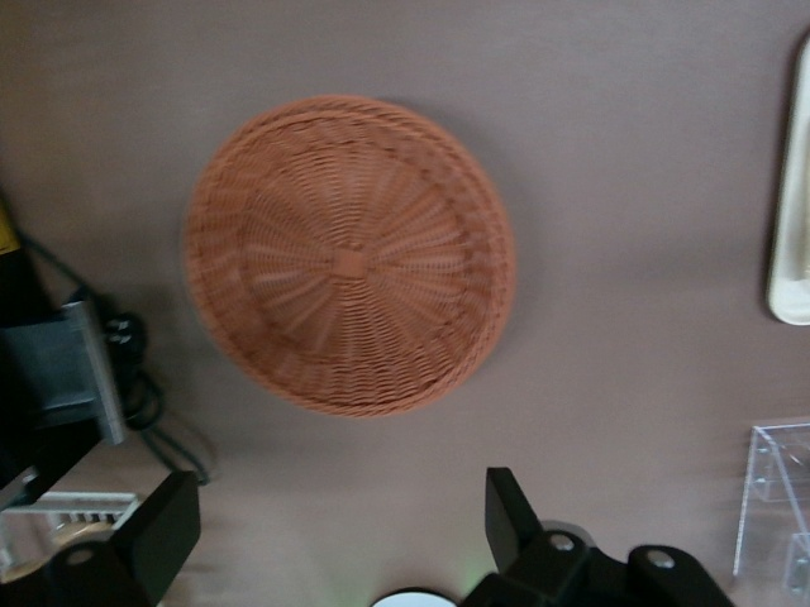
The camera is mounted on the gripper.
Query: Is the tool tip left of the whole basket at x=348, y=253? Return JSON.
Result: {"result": false}
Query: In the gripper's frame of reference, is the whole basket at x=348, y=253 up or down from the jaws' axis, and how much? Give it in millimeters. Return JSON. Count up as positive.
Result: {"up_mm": 54}
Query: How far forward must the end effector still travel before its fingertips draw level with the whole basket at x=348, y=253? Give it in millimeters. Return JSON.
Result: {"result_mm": 318}
